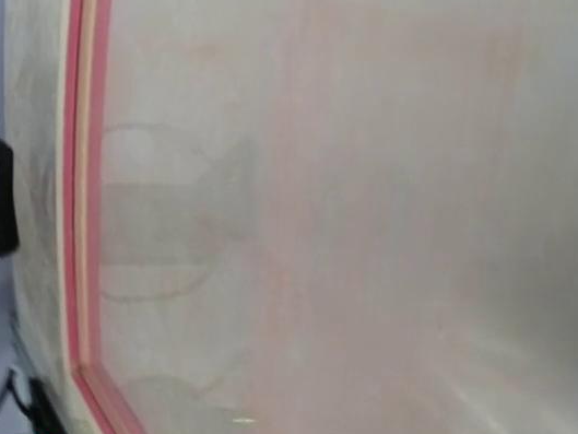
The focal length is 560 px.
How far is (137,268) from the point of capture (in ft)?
0.887

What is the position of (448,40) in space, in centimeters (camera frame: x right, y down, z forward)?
(3.4, -3.8, 11.5)

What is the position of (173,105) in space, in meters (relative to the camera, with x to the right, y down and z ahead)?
(-0.047, -0.045, 0.219)

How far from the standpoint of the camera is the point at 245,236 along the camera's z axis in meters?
0.188

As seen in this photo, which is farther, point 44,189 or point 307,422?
point 44,189

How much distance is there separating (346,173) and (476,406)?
0.218 ft

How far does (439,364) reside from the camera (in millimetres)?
127

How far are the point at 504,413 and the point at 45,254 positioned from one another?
1.318 feet

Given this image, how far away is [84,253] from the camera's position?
1.063ft

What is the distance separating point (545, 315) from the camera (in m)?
0.104

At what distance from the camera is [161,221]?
0.241 m

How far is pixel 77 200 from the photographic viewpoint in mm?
315

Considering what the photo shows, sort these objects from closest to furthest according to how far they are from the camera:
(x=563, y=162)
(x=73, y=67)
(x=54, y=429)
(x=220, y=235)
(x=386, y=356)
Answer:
(x=563, y=162), (x=386, y=356), (x=220, y=235), (x=73, y=67), (x=54, y=429)

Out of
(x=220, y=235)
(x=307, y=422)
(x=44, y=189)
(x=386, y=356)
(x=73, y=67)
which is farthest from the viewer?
(x=44, y=189)

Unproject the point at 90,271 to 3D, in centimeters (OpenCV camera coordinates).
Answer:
(-12.0, 3.3, 32.6)

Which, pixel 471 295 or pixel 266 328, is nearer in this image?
pixel 471 295

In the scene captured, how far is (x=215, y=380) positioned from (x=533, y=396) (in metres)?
0.141

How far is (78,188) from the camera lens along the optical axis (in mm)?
312

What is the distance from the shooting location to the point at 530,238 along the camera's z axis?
105 mm

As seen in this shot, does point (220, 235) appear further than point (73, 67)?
No

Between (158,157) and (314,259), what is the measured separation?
0.105 m

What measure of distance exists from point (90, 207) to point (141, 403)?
0.114 meters

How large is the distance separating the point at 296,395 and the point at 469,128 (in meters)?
0.105
